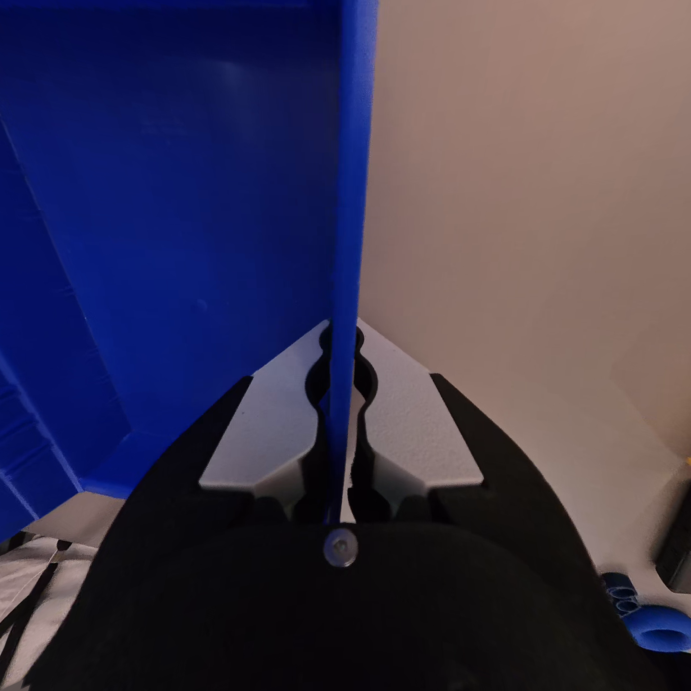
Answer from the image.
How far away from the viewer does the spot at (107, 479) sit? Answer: ~21.3 centimetres
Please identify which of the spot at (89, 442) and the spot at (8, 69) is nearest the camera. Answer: The spot at (8, 69)
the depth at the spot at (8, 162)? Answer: ~15.0 centimetres
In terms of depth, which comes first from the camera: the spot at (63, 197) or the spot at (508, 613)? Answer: The spot at (508, 613)
